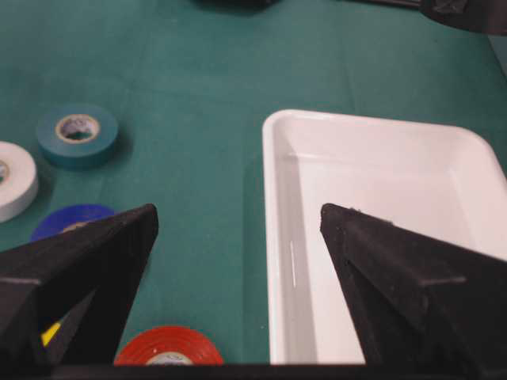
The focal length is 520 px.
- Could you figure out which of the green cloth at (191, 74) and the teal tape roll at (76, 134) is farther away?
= green cloth
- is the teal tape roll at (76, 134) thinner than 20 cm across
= Yes
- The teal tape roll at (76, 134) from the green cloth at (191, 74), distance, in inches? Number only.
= 6.0
